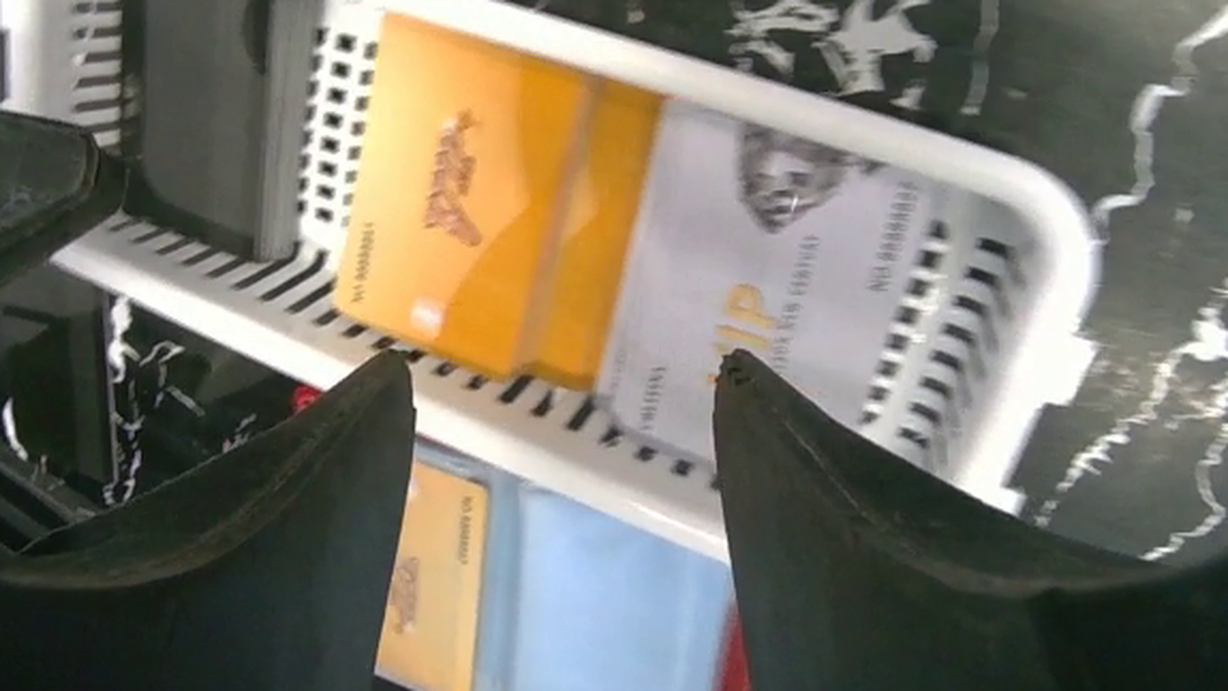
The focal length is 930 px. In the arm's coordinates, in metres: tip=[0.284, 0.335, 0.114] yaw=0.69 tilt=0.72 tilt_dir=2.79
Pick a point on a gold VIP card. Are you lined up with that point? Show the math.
Gold VIP card: pixel (435, 589)
Where the gripper would land if lowered vertically: (689, 253)
Offset right in the image ~ -0.084 m
Offset up in the image ~ -0.124 m
Image right, in the arm's axes = (cos(yaw), sin(yaw)) = (cos(0.69), sin(0.69)) = (0.771, 0.637)
Image up, in the arm's axes = (-sin(yaw), cos(yaw)) = (-0.637, 0.771)
Move = offset right * image right + offset up * image up = -0.084 * (0.771, 0.637) + (-0.124) * (-0.637, 0.771) = (0.014, -0.149) m
New position = tip + move = (0.284, 0.335) + (0.014, -0.149) = (0.298, 0.186) m
Distance to move = sqrt(0.014**2 + (-0.149)**2) = 0.150 m
Lined up (within 0.02 m)? 0.150 >= 0.02, so no
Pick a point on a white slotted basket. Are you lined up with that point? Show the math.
White slotted basket: pixel (983, 360)
Where the gripper would land if lowered vertically: (689, 253)
Offset right in the image ~ 0.065 m
Offset up in the image ~ -0.021 m
Image right, in the arm's axes = (cos(yaw), sin(yaw)) = (cos(0.69), sin(0.69)) = (0.771, 0.637)
Image up, in the arm's axes = (-sin(yaw), cos(yaw)) = (-0.637, 0.771)
Move = offset right * image right + offset up * image up = 0.065 * (0.771, 0.637) + (-0.021) * (-0.637, 0.771) = (0.063, 0.025) m
New position = tip + move = (0.284, 0.335) + (0.063, 0.025) = (0.347, 0.360) m
Distance to move = sqrt(0.063**2 + 0.025**2) = 0.068 m
Lined up (within 0.02 m)? 0.068 >= 0.02, so no
